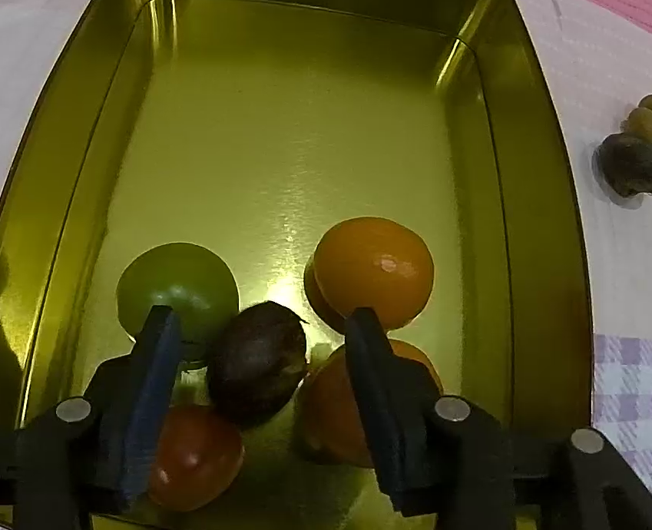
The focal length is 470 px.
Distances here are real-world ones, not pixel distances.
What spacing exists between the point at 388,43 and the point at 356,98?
1.69 inches

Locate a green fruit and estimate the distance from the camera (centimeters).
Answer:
(178, 287), 12.9 centimeters

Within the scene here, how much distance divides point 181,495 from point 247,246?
0.296 feet

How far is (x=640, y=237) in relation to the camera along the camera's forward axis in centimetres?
21.0

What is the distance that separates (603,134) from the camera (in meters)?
0.229

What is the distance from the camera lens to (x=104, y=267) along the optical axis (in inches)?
6.19

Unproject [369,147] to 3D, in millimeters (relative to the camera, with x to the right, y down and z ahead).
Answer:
(19, -49, 194)

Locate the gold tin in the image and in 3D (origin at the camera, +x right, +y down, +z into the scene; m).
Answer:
[544, 107], at (0.085, -0.057, 0.161)

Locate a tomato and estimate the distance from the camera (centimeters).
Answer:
(194,456), 11.9 centimeters

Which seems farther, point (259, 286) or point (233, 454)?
point (259, 286)

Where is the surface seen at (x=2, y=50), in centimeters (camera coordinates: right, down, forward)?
(-15.9, -10.3, 17.7)

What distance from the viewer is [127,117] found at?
0.177 metres

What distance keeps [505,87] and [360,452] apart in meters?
0.161

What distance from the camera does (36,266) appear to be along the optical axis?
13.5 cm

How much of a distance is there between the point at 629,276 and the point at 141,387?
0.219 metres

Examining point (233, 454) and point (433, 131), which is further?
point (433, 131)

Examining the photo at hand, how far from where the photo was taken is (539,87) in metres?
0.164

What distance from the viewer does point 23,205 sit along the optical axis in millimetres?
120

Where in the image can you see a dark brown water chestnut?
(257, 363)

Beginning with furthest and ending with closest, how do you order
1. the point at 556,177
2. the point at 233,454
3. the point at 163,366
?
the point at 556,177 → the point at 233,454 → the point at 163,366

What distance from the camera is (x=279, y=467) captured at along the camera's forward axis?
0.482 ft
